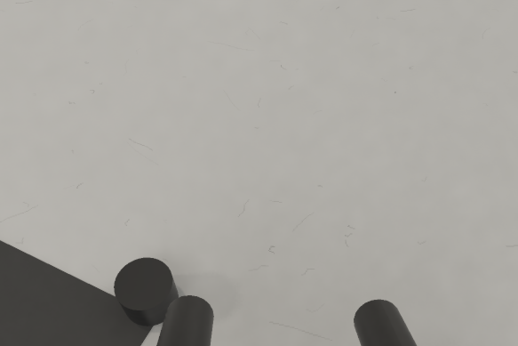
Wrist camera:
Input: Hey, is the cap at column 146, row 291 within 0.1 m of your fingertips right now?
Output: yes
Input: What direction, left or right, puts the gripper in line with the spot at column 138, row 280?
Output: left
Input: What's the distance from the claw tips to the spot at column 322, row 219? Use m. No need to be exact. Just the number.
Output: 0.07
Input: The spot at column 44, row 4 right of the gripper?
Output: no
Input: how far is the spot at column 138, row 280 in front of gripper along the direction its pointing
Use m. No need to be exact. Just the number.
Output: 0.04
